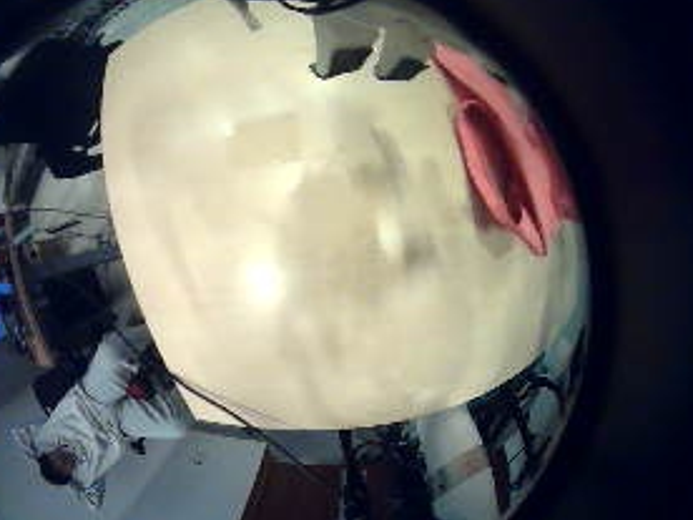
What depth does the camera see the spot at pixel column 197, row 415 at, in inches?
about 6.7 in
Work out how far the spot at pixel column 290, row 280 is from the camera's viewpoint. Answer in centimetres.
about 16.5 cm
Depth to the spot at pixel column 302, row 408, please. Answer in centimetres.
about 19.3 cm
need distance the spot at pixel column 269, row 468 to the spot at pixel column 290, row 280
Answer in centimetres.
about 156.9 cm
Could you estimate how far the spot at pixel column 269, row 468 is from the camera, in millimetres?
about 752 mm
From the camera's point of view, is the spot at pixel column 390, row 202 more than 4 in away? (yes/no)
yes
